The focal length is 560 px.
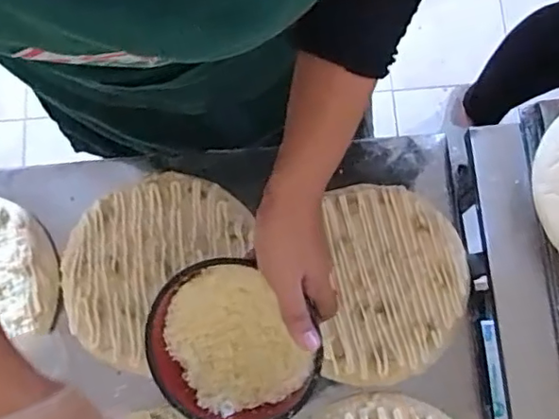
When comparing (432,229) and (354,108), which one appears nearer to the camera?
(354,108)

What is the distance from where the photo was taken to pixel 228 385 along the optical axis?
50.1 cm

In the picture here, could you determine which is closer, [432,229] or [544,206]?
[544,206]

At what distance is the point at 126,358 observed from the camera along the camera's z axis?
576 mm

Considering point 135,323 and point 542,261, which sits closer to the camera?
point 542,261

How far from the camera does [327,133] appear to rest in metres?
0.415

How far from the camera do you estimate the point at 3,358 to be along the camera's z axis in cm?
35.9

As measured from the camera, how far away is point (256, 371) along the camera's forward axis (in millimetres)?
497

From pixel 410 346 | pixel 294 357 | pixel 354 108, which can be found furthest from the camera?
pixel 410 346

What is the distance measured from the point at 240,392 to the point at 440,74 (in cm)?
119.1

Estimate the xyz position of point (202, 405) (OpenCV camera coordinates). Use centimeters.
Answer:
(-6.3, 16.5, 48.2)

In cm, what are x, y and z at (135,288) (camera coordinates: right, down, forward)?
(-14.3, 8.1, 58.8)

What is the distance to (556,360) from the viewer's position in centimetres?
50.3

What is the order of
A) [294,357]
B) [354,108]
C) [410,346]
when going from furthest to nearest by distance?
[410,346]
[294,357]
[354,108]

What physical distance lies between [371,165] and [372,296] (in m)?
0.150

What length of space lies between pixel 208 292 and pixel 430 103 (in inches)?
42.02

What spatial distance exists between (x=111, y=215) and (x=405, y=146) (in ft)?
1.051

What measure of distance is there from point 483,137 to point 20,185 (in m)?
0.516

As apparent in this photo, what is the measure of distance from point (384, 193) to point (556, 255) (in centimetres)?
17.8

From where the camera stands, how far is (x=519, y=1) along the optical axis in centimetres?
134.7

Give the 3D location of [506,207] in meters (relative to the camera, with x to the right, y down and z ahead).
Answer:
(0.238, -0.002, 0.566)

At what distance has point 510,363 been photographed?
0.511 meters

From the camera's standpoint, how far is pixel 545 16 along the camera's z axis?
912 mm
